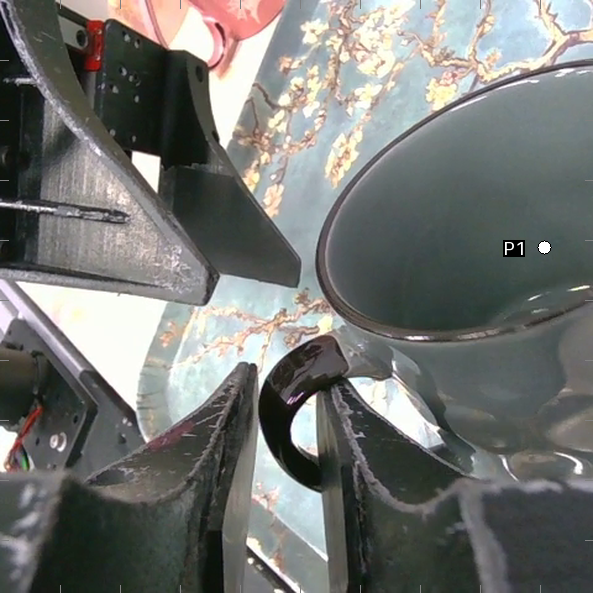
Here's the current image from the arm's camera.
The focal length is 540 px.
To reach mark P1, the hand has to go right.
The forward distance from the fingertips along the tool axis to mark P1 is 4.5 cm.
